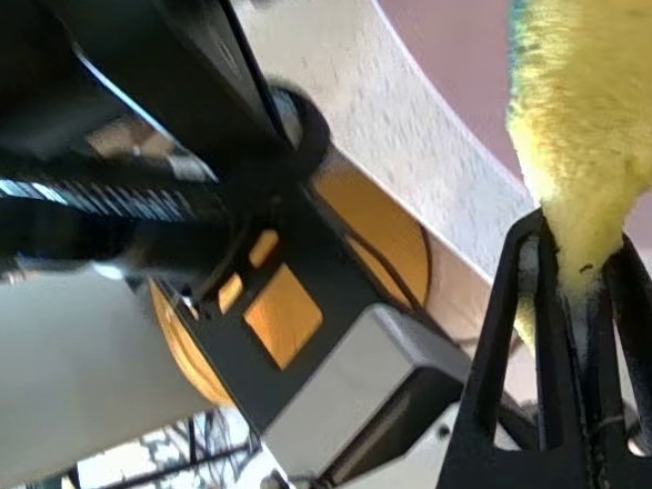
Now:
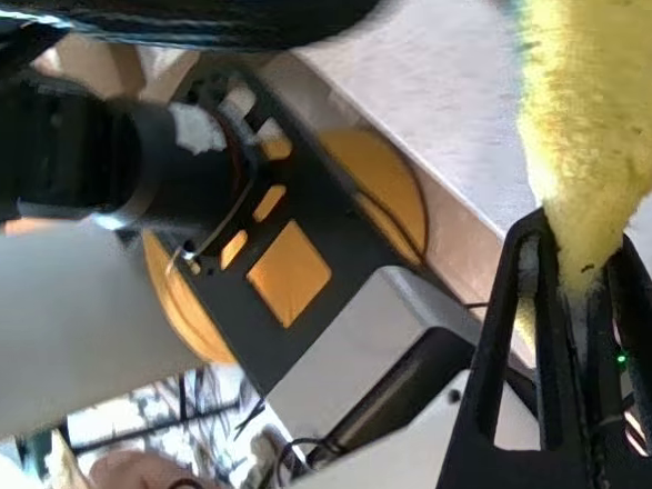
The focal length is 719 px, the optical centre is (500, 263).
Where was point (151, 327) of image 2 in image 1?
[160, 371]
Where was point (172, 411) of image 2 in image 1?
[182, 455]
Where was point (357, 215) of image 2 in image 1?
[348, 258]
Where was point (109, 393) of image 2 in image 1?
[119, 438]
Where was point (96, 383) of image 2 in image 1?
[105, 428]
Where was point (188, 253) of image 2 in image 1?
[186, 299]
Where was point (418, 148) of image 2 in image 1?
[400, 192]
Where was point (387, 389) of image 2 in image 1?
[379, 426]
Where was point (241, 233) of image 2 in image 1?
[235, 278]
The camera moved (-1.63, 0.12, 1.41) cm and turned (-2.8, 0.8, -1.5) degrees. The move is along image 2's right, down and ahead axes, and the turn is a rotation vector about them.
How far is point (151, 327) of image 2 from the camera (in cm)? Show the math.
In image 1: (160, 371)
Lens distortion: small
Without the rotation = (160, 371) rotated by (2.8, -0.8, 1.5) degrees = (147, 327)
Shift in x = 147 - 151 = -4 px, too small to triangulate
Estimated depth ≈ 164.5 cm
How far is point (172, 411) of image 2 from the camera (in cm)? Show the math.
In image 1: (182, 455)
Lens distortion: small
Without the rotation = (182, 455) rotated by (2.8, -0.8, 1.5) degrees = (169, 410)
Shift in x = 169 - 172 = -3 px, too small to triangulate
Estimated depth ≈ 195.5 cm
